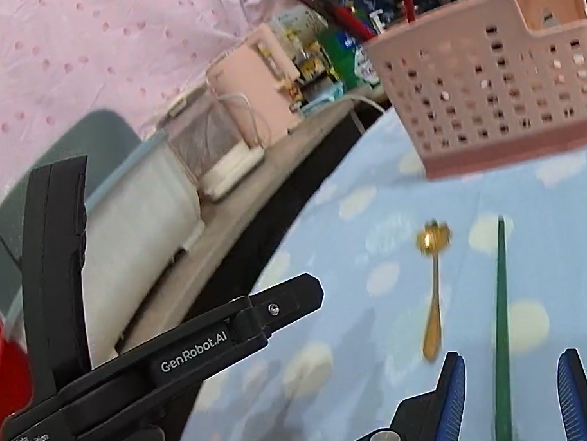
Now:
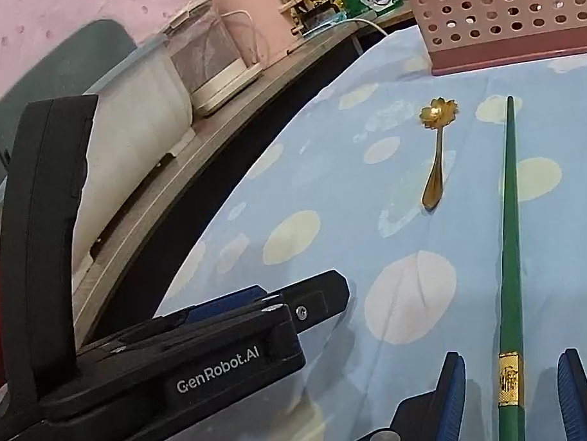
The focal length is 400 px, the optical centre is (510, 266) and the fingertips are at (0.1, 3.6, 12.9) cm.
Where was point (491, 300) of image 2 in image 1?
out of view
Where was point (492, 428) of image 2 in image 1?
out of view
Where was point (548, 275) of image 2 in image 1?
out of view
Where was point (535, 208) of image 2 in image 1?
[525, 362]
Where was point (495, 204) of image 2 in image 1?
[488, 356]
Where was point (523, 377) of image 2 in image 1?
out of view
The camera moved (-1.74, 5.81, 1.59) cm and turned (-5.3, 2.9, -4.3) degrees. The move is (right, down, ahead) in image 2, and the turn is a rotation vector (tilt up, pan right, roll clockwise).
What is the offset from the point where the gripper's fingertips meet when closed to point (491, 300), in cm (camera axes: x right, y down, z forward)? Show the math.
In image 1: out of view, so can't triangulate
Estimated depth ≈ 15.7 cm
Right of the camera = (x - centre x) * depth / focal length = (491 - 510) * 15.7 / 400 = -0.7 cm
Down from the camera = (y - centre y) * depth / focal length = (300 - 266) * 15.7 / 400 = 1.3 cm
From the fingertips = (right, down, depth) - fingertips = (-0.7, 1.3, 15.7) - (0.1, 3.6, 12.9) = (-0.8, -2.3, 2.8) cm
Would closing now pinch that exact spot? no
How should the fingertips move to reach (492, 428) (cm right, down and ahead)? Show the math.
In image 1: out of view, so can't triangulate
Estimated depth ≈ 12.3 cm
Right of the camera ≈ -0.6 cm
Down from the camera ≈ 5.3 cm
From the fingertips = (right, down, depth) - fingertips = (-0.6, 5.3, 12.3) - (0.1, 3.6, 12.9) = (-0.7, 1.7, -0.6) cm
Would closing now pinch that exact spot? maybe
